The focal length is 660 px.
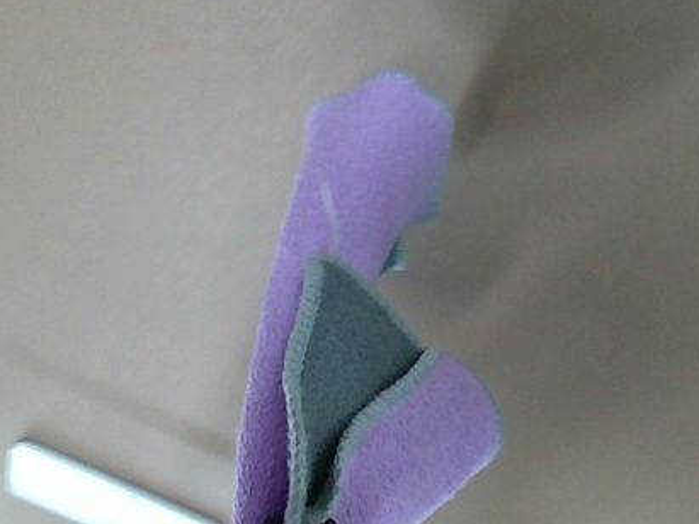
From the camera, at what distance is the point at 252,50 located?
368 mm

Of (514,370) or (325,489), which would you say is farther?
(514,370)

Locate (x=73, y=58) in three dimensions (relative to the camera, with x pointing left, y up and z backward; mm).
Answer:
(162, 119, -394)

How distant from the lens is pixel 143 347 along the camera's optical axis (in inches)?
21.03

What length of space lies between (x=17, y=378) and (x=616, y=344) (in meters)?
0.516

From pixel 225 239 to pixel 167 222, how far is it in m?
0.042

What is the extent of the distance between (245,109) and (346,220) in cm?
21.7

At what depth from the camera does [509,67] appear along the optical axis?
1.125 feet

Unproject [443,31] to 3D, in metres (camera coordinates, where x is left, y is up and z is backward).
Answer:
(-0.047, 0.116, -0.341)

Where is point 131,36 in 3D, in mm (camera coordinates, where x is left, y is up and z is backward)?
(123, 126, -378)

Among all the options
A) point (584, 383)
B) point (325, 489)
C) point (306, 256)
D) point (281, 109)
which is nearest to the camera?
point (325, 489)

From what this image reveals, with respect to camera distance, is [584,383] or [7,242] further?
[7,242]

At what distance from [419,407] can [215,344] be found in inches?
14.12

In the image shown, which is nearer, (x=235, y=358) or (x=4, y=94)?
(x=4, y=94)

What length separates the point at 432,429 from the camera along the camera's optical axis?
0.593 feet

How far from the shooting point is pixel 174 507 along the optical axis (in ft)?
2.208

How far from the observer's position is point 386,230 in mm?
234

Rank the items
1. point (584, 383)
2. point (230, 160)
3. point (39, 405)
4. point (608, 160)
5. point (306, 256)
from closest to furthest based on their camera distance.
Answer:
point (306, 256), point (608, 160), point (230, 160), point (584, 383), point (39, 405)

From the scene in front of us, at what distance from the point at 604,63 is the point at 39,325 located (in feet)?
1.532

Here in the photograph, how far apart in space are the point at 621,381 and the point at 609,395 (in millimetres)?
15

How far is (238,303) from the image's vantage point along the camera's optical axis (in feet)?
1.580

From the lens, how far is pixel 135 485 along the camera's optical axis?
669 millimetres

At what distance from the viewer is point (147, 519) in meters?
0.689
